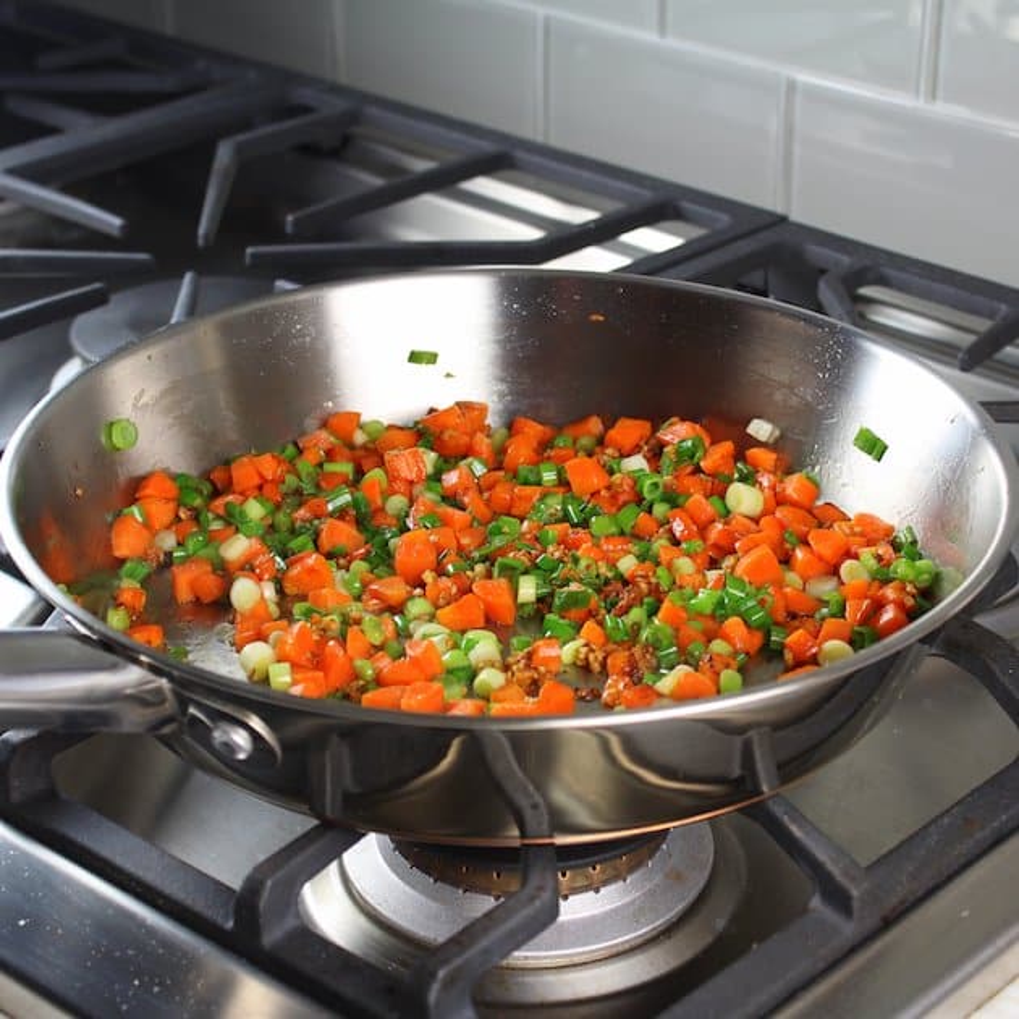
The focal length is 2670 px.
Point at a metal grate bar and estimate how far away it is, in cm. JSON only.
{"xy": [460, 249], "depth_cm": 110.6}
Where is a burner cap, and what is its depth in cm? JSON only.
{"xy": [152, 311], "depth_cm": 112.7}
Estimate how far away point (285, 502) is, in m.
0.99
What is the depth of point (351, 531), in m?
0.98
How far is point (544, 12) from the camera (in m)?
1.22
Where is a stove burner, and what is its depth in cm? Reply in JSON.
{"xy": [507, 866], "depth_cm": 83.3}
